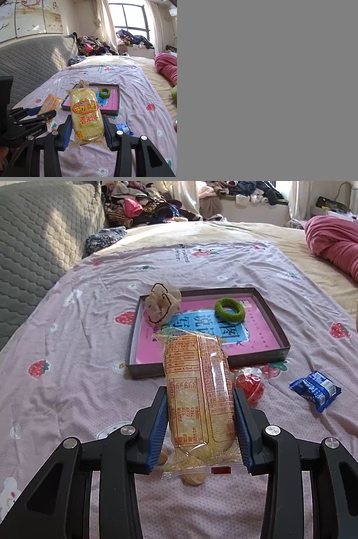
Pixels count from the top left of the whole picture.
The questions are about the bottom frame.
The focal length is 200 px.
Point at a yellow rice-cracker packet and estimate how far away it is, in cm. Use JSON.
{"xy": [196, 359], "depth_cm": 12.1}
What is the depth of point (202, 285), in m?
0.557
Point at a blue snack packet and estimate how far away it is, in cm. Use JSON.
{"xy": [315, 388], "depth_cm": 27.7}
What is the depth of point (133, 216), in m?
1.390
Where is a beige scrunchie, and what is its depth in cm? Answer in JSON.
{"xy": [161, 305], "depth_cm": 43.8}
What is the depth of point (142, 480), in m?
0.204
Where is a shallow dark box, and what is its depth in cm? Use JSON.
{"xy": [274, 326], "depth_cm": 41.5}
